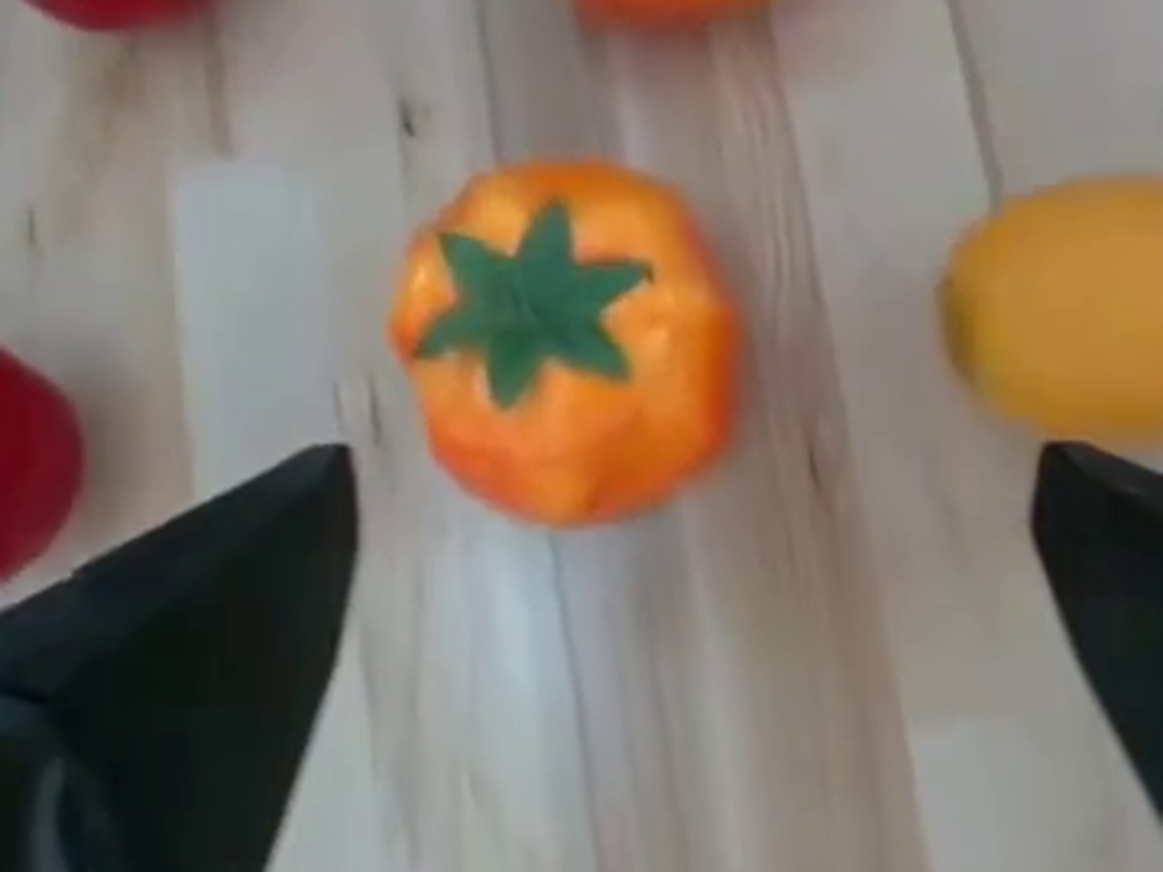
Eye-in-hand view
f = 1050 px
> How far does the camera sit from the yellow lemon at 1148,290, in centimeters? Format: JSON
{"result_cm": 20.0}
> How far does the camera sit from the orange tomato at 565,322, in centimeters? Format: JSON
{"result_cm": 21.2}
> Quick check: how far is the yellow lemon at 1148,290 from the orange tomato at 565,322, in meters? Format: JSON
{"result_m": 0.113}
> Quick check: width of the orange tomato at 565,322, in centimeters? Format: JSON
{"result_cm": 6.6}
